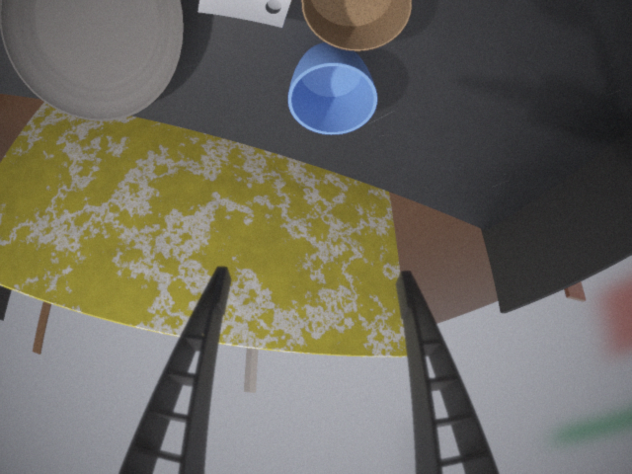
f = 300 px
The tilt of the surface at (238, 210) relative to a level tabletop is 90 degrees.
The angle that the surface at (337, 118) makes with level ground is 86 degrees.
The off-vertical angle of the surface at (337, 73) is 90 degrees.
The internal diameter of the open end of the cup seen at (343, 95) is 7.2 centimeters.
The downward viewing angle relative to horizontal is 30 degrees.
